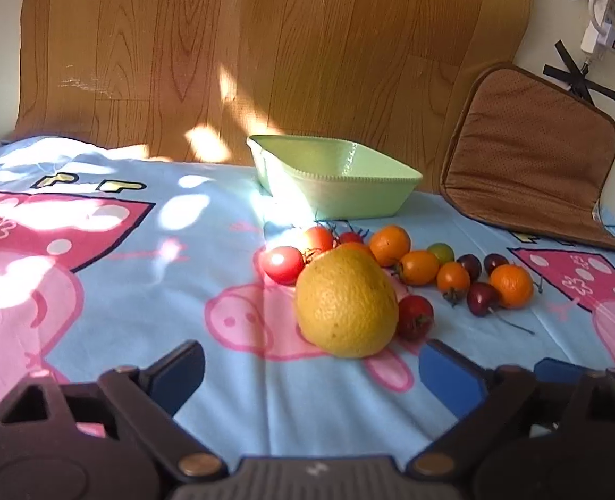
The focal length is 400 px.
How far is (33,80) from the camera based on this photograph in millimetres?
469

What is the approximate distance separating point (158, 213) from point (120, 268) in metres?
0.10

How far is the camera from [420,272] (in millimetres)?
315

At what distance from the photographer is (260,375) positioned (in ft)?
0.70

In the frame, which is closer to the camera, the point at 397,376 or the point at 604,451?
the point at 604,451

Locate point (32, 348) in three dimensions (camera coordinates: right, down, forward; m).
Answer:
(-0.166, 0.058, 0.191)

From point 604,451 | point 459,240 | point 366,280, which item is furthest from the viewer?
point 459,240

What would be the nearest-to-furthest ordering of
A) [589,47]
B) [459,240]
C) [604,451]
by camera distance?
[604,451] → [459,240] → [589,47]

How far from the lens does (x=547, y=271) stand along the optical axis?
39.6 cm

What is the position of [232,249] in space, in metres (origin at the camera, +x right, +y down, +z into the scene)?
(-0.063, 0.000, 0.327)

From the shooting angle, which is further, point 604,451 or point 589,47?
point 589,47

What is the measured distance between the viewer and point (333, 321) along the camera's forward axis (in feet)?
0.70

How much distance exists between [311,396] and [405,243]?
6.70 inches

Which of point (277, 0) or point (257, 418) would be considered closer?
point (257, 418)

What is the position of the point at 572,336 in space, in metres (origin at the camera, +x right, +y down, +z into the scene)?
(0.236, 0.077, 0.290)

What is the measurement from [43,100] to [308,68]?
0.41 metres

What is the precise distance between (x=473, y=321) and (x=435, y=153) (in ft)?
1.25

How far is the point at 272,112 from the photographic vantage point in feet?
1.80

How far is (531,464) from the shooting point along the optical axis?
5.2 cm

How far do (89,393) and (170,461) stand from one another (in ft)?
0.12

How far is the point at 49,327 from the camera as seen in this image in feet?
0.69

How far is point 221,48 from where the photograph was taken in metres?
0.49

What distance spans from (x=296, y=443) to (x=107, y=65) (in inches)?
21.77
